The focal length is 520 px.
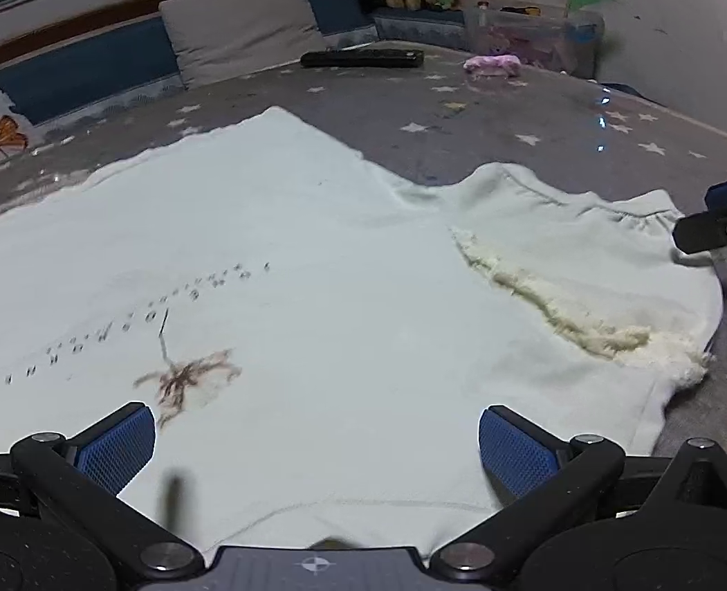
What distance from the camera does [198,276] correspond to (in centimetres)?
25.3

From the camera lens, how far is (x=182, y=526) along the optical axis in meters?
0.141

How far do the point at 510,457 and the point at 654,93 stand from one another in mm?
1676

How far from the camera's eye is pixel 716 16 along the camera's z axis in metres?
1.050

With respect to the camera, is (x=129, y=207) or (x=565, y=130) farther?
(x=565, y=130)

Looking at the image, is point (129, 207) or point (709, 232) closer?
point (709, 232)

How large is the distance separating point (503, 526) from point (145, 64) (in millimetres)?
1986

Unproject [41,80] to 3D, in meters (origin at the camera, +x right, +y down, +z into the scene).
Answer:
(-1.122, -0.762, 1.440)

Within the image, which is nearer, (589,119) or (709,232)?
(709,232)

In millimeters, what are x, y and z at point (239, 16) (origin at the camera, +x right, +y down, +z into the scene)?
(-440, -1028, 1659)

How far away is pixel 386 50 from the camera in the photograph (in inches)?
23.90

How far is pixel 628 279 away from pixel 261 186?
0.231 m

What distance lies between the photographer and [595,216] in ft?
0.815

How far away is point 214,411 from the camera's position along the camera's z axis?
0.590ft

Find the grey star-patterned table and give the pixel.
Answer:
(555, 122)

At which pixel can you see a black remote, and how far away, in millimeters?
[360,59], 603 millimeters

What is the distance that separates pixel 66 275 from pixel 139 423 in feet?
0.646

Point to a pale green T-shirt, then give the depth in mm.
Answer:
(244,241), 275 mm

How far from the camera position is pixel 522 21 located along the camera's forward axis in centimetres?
137.1

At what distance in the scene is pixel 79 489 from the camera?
0.234ft
